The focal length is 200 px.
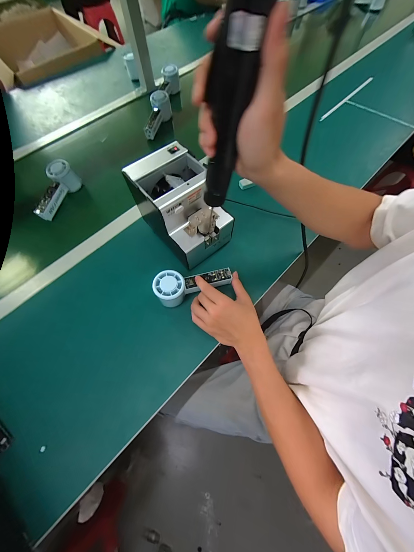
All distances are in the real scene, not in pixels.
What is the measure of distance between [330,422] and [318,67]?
1929mm

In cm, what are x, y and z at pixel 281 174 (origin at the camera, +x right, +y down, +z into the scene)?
(8.8, -12.1, 23.5)

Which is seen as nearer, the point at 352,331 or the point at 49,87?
the point at 352,331

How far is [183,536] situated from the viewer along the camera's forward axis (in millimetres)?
764

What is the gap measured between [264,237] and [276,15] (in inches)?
14.10

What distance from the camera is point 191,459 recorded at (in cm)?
87.7

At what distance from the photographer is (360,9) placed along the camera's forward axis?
986 mm

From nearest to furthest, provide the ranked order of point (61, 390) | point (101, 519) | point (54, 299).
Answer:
1. point (61, 390)
2. point (54, 299)
3. point (101, 519)

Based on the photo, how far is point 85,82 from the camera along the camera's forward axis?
2.465 ft

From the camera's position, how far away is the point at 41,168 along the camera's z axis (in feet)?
1.821

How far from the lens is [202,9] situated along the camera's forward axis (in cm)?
102.7

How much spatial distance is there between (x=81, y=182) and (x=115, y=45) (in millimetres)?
862

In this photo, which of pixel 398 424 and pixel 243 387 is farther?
pixel 243 387

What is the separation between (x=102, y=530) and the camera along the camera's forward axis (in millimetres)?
670

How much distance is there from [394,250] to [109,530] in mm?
1186

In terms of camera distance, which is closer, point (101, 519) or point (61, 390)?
point (61, 390)

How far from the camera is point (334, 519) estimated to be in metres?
0.233

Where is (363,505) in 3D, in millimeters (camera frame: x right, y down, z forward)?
(146, 213, 184)

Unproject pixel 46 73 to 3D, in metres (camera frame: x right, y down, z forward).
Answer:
(-0.619, -0.781, 0.764)

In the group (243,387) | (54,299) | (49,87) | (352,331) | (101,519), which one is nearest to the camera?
(352,331)

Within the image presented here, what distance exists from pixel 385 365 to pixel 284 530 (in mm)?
1097

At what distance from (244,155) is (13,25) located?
1.597m

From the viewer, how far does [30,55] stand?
1024 mm
